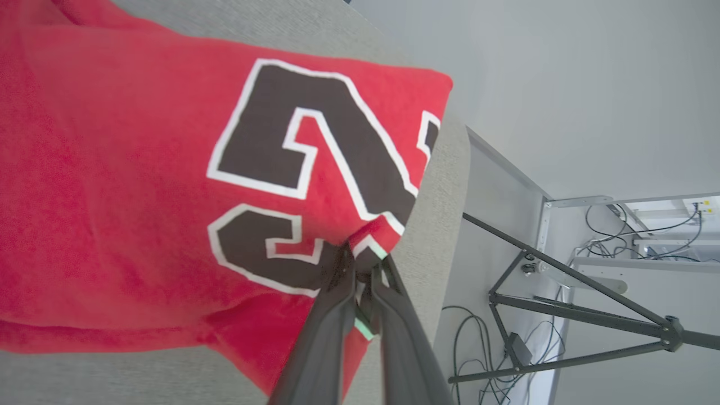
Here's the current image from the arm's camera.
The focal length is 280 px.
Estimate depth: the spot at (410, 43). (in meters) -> About 0.580 meters.
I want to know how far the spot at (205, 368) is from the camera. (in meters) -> Approximately 0.172 meters.
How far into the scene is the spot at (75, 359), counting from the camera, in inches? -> Depth: 5.5 inches.
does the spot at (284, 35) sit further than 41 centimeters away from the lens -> No.
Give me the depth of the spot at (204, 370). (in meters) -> The depth is 0.172 meters.
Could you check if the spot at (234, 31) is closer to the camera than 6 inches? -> No.
